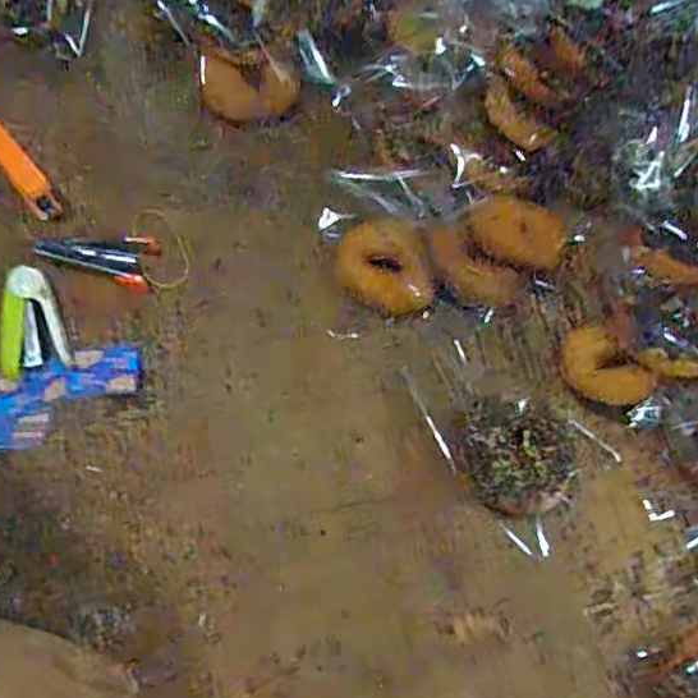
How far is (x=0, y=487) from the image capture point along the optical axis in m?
0.54

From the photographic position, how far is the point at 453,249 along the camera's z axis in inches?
24.60

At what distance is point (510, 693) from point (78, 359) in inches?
16.24

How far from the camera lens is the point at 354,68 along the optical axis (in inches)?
24.73

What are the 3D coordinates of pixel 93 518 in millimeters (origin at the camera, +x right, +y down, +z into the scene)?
(-188, 125, 540)

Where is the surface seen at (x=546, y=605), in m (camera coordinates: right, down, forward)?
(0.147, 0.190, 0.542)

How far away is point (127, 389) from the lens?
581 millimetres

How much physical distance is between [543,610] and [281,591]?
194mm

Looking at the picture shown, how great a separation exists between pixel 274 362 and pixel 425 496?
16.1cm

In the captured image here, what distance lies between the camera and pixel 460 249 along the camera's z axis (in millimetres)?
625

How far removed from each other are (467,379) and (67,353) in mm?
322

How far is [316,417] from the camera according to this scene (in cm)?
59.0

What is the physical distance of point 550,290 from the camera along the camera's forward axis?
0.61 metres

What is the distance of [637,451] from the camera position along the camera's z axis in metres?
0.57

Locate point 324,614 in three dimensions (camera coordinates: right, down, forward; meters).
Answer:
(-0.018, 0.191, 0.528)

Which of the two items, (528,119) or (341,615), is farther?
(528,119)

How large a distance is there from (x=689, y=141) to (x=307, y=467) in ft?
1.43

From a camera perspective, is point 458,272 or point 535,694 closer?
point 535,694

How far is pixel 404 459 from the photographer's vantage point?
0.57 m

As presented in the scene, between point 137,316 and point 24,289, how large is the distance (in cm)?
8.9

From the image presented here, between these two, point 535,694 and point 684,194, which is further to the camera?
point 684,194
